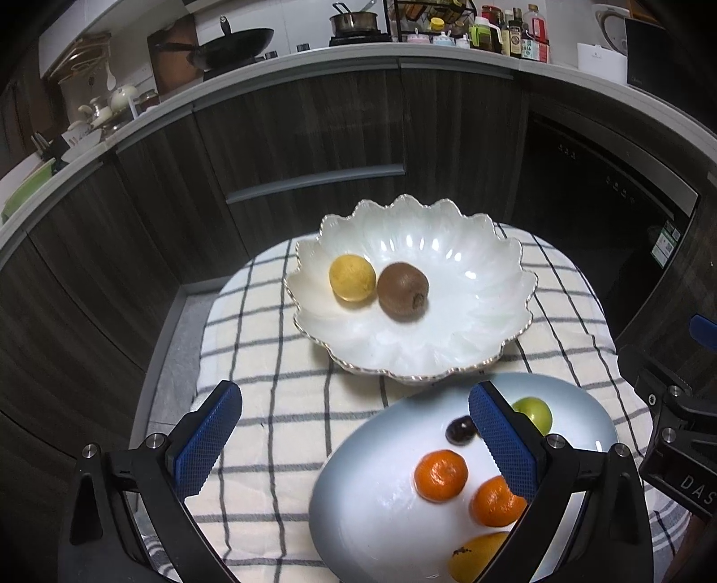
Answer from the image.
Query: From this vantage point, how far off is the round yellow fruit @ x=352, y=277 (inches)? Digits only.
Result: 12.5
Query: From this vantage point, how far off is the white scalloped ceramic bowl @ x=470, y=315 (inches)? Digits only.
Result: 12.5
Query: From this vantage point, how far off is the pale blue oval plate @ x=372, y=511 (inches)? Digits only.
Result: 7.6
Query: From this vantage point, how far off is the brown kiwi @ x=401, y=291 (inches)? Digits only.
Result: 11.8
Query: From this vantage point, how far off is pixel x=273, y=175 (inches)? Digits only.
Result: 30.3
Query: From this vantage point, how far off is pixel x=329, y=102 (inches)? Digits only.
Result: 24.0
